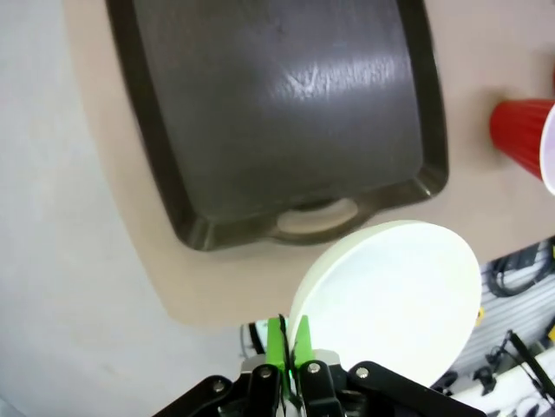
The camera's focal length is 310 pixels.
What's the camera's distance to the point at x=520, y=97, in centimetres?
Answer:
28.0
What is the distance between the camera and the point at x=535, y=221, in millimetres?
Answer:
348
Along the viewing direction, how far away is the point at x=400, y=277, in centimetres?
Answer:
13.8
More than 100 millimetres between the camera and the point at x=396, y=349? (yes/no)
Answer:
Yes.
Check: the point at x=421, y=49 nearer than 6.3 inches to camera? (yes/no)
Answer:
No.
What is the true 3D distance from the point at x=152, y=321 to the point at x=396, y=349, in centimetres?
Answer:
122.1
